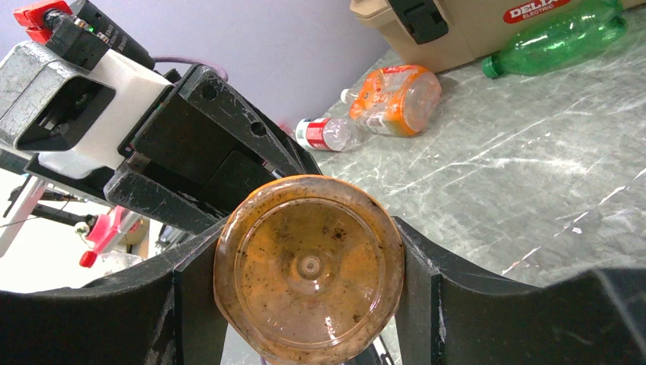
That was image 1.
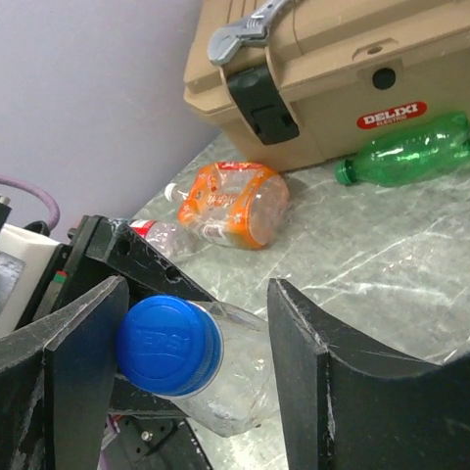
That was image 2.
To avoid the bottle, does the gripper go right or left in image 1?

left

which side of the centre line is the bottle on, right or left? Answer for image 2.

right

